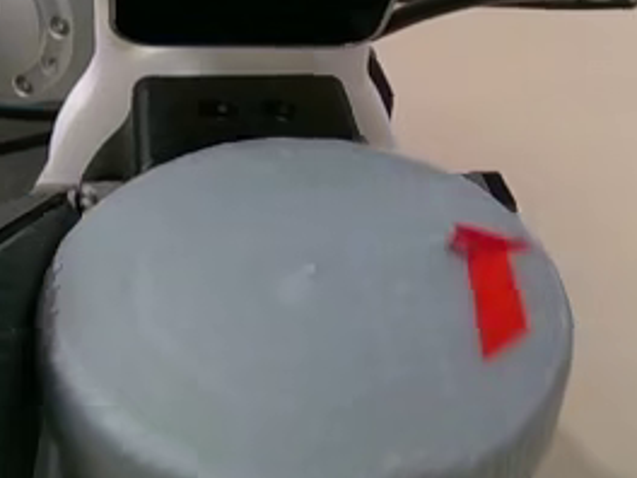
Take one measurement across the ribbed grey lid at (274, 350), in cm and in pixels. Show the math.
Actual size ≈ 4.3 cm
Edges: (44, 350), (570, 350)
Size in the image = 570 - 44 = 526 px
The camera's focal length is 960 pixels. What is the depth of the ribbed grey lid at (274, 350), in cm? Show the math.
Distance from the camera = focal length · actual size / size in the image = 960 · 4.3 / 526 = 7.8 cm
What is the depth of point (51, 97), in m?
0.24
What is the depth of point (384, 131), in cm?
16.3
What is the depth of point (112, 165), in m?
0.16
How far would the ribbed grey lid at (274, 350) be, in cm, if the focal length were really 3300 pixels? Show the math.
Distance from the camera = focal length · actual size / size in the image = 3300 · 4.3 / 526 = 27.0 cm
